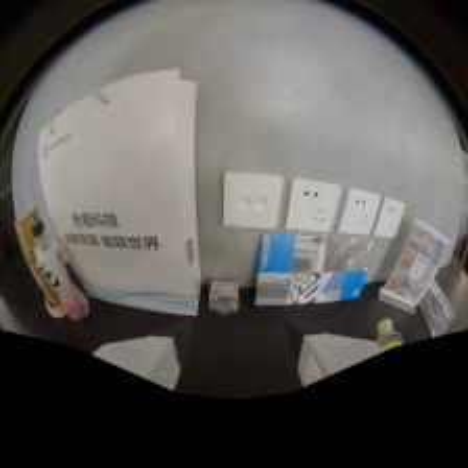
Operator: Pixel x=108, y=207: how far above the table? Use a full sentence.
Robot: Measured up from the table, pixel x=108, y=207 is at 209mm.
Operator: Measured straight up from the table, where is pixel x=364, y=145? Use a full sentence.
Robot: Pixel x=364, y=145 is 308mm above the table.
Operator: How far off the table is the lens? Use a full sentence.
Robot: The camera is 277mm above the table.
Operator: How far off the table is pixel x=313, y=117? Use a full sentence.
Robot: Relative to the table, the height of pixel x=313, y=117 is 326mm.
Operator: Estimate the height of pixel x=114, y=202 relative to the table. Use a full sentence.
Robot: Measured up from the table, pixel x=114, y=202 is at 215mm.
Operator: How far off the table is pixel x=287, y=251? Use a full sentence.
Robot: Pixel x=287, y=251 is 104mm above the table.
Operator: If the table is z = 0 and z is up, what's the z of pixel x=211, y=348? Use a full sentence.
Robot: Measured up from the table, pixel x=211, y=348 is at 0mm.
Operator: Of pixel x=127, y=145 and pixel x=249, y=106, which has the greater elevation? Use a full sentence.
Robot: Of pixel x=127, y=145 and pixel x=249, y=106, pixel x=249, y=106 is higher.
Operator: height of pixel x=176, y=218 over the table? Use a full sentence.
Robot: Measured up from the table, pixel x=176, y=218 is at 192mm.
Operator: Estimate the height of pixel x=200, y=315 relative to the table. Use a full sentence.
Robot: Pixel x=200, y=315 is 0mm above the table.
